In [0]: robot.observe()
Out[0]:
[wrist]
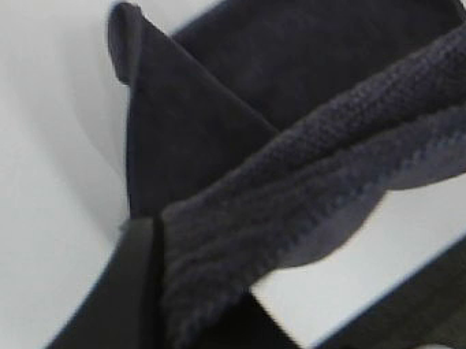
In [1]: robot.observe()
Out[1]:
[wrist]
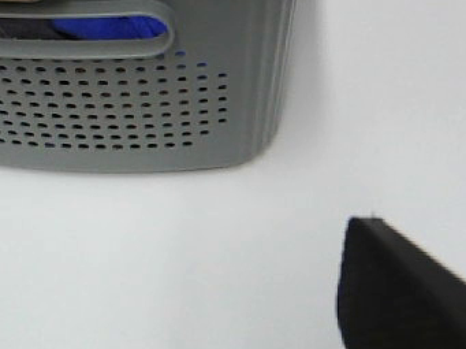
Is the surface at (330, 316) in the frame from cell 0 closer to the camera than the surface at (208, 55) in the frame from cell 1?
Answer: no
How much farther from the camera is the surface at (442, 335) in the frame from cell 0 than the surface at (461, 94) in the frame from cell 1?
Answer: 85.2 centimetres
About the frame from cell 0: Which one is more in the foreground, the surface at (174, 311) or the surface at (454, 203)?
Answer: the surface at (174, 311)
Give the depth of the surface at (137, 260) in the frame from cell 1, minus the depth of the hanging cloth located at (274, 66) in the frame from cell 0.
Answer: -7.9 centimetres
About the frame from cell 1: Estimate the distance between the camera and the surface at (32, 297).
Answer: about 37.9 centimetres
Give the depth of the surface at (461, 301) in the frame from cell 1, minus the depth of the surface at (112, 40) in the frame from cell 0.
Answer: -35.8 centimetres
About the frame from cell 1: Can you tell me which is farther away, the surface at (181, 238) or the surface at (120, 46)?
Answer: the surface at (181, 238)
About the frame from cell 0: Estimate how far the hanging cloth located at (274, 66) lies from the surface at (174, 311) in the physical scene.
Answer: about 39.1 centimetres
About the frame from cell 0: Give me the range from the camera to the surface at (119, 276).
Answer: about 9.6 centimetres
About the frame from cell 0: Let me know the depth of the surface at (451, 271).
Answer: about 134.7 centimetres
